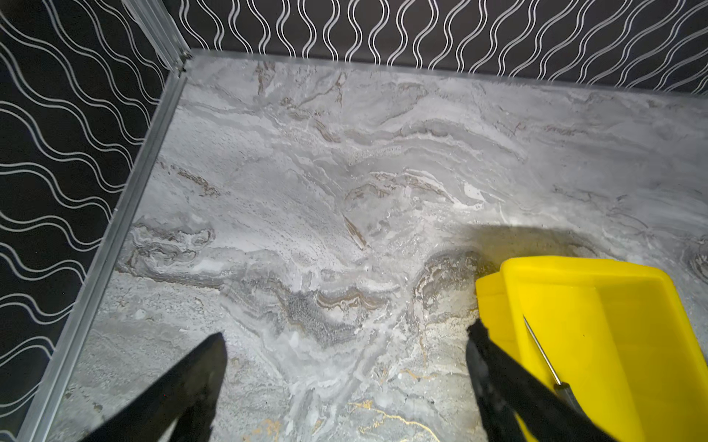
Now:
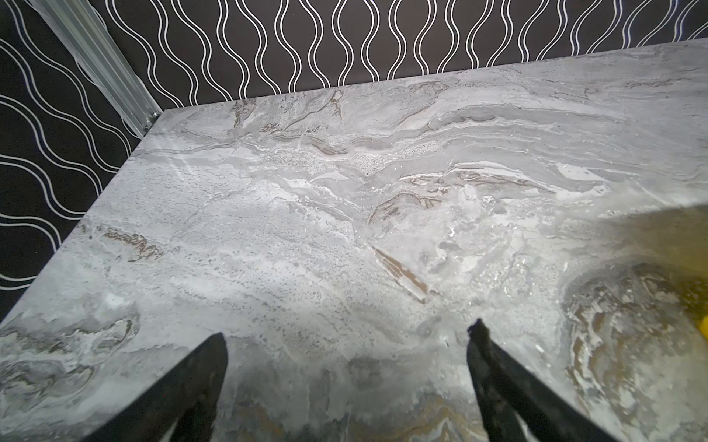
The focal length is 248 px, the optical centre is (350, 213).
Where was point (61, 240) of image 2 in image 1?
[134, 161]
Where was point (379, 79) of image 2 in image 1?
[380, 62]
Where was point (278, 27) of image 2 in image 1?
[300, 3]
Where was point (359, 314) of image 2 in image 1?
[330, 250]
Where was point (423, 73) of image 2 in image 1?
[417, 65]
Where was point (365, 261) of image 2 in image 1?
[338, 223]
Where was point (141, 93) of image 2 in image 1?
[172, 30]
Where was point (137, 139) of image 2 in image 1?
[168, 72]
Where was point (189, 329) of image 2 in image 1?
[243, 242]
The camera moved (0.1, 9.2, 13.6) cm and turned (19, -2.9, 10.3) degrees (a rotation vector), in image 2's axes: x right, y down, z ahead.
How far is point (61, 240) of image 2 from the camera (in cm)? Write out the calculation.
Match in image 1: (134, 161)
Lens distortion: small
Without the rotation = (134, 161) rotated by (-19, 2.9, -10.3) degrees = (155, 281)
Shift in x = 155 - 61 = 94 px
Pixels from centre = 155 - 350 = -195 px
Depth = (focal length · move right - pixels from centre · move ahead) / shift = (248 · 0.1 - (-195) · 13.6) / 94 = (24.8 - (-2652)) / 94 = 2676.8 / 94 = 28.5 cm
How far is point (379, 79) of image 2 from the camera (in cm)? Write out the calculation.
Match in image 1: (380, 62)
Lens distortion: small, but non-square pixels can throw off triangulation
Estimated depth ≈ 40.1 cm
